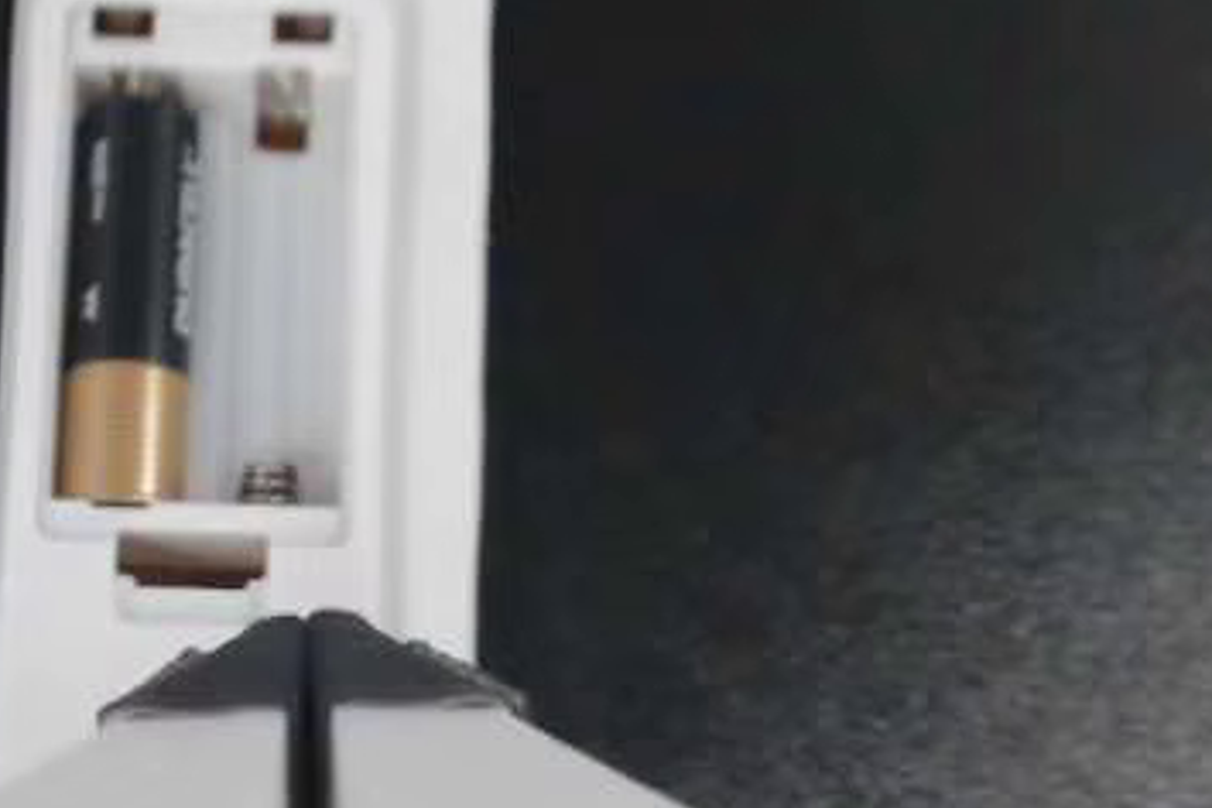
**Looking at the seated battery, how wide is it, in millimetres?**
about 14 millimeters

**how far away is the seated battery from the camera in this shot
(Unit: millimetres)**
about 232 millimeters

